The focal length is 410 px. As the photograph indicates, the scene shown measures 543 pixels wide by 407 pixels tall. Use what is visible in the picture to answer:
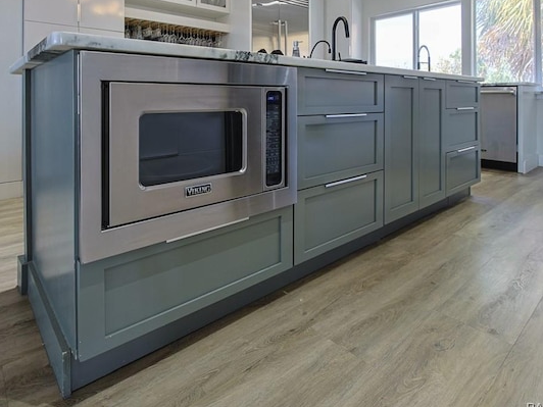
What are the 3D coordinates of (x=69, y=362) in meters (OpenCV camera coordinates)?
(-0.51, 0.41, 1.05)

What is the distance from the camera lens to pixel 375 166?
2078 millimetres

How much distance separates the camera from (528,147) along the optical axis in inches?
183

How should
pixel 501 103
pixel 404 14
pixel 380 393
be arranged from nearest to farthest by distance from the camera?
pixel 380 393
pixel 501 103
pixel 404 14

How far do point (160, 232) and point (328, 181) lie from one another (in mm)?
867

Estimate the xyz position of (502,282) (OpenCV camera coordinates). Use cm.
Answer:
(98, 33, 173)

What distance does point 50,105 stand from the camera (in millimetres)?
1203

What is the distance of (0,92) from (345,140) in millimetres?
3225

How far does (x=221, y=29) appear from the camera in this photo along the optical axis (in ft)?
14.8

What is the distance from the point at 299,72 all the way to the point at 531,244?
161 cm

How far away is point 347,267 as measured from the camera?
1928 millimetres

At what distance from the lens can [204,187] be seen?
4.03 ft

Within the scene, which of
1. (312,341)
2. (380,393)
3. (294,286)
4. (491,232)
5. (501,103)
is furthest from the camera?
(501,103)

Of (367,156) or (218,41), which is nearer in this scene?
(367,156)

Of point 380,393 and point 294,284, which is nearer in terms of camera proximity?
point 380,393

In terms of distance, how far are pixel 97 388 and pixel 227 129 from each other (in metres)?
0.82

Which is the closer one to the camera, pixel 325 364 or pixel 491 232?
pixel 325 364

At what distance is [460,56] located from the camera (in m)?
5.51

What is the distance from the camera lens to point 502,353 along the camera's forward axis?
1.22 metres

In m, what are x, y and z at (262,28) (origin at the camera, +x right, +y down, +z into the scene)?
(-0.10, -2.03, 4.73)

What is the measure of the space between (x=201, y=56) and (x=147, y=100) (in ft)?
0.74

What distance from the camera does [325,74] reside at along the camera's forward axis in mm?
1694

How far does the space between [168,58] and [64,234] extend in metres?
0.54
